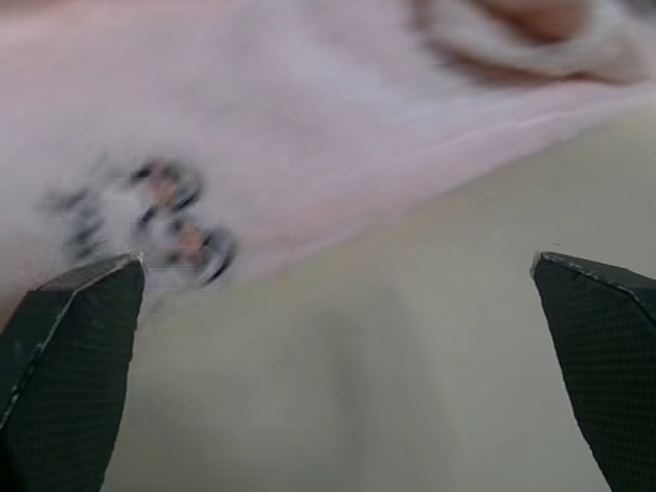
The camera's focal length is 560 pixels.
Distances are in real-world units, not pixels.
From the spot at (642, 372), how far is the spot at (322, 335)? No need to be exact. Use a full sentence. The Euclidean distance from the spot at (642, 372) to the spot at (322, 335) measures 7 cm.
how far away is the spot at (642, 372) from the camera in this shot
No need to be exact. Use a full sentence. Along the camera's viewing axis, the spot at (642, 372) is 7 cm out.
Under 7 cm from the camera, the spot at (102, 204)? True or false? false
